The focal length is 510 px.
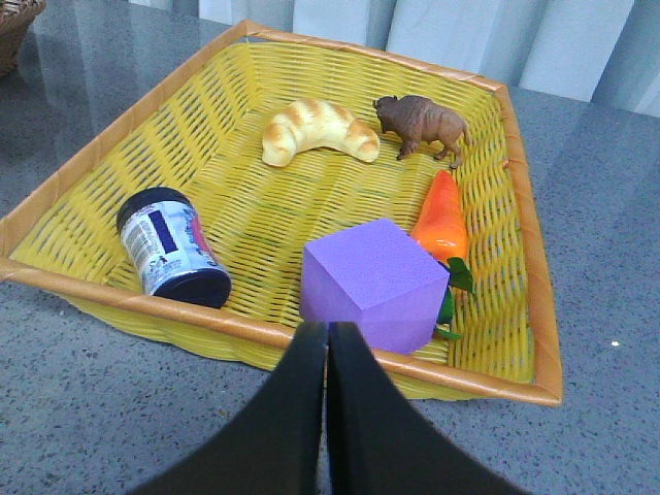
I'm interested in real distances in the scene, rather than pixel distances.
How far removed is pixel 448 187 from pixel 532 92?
344 mm

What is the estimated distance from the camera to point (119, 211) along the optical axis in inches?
12.40

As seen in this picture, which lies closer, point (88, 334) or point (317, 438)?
point (317, 438)

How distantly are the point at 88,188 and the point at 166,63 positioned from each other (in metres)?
0.334

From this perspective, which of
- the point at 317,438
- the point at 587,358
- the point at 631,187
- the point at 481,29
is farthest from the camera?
the point at 481,29

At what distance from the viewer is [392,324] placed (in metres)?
0.278

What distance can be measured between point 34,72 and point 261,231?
13.15 inches

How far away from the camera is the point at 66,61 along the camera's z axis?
558 mm

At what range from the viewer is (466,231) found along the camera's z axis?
0.396m

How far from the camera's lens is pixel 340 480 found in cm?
8.4

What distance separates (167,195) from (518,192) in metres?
0.243

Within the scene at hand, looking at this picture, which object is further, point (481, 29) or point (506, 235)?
point (481, 29)

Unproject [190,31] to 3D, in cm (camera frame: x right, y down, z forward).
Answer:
(-17.7, -26.5, 66.4)

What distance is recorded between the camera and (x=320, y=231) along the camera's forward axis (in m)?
0.394

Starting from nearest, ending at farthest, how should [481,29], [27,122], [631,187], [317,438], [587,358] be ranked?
[317,438], [587,358], [27,122], [631,187], [481,29]

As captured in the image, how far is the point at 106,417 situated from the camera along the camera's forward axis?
0.268 metres

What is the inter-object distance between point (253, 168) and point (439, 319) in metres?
0.218

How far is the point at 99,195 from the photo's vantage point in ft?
1.028

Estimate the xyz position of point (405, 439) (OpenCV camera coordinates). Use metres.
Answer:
(0.011, 0.027, 0.068)

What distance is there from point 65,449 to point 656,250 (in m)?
0.473

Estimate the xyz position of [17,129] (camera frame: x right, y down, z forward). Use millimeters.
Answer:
(-272, -93, 451)

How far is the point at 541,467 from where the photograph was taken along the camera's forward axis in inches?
11.05

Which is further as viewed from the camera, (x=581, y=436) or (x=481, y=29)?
(x=481, y=29)
